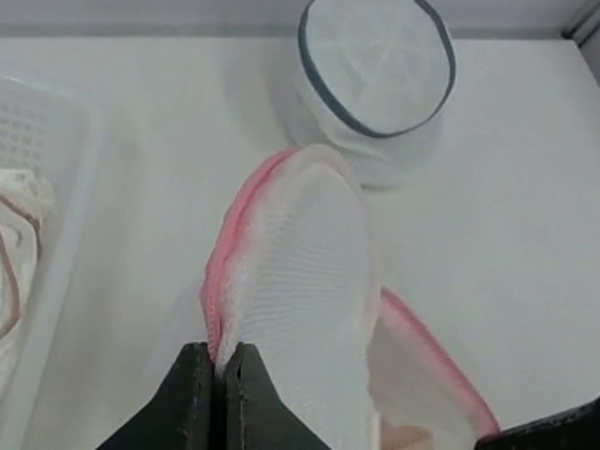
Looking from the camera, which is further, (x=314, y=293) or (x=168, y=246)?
(x=168, y=246)

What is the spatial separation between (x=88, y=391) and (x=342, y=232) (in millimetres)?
380

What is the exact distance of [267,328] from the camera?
0.165 metres

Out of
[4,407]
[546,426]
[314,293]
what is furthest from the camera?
[4,407]

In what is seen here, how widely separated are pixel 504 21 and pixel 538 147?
205 millimetres

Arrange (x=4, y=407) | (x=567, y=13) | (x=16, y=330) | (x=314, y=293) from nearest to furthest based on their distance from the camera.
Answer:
(x=314, y=293) < (x=4, y=407) < (x=16, y=330) < (x=567, y=13)

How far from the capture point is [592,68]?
989 mm

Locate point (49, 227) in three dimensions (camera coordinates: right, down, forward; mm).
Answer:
(-207, 2, 546)

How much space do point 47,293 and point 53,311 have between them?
0.013 meters

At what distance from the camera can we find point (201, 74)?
72.1 centimetres

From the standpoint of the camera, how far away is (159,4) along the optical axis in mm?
723

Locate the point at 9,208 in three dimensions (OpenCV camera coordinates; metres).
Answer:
(-0.232, -0.014, 0.525)

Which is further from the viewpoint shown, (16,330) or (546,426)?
(16,330)

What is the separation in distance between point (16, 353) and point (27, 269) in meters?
0.068

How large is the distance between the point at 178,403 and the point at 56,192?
50.5 cm

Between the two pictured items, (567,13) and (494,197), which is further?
(567,13)

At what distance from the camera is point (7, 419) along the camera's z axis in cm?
39.3

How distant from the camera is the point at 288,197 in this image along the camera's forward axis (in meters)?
0.174

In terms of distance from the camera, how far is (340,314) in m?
0.208

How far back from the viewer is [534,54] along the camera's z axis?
92.2 centimetres

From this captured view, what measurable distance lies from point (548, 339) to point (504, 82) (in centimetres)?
33.4

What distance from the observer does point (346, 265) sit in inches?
8.37

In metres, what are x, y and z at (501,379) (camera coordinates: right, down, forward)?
(0.188, 0.146, 0.658)
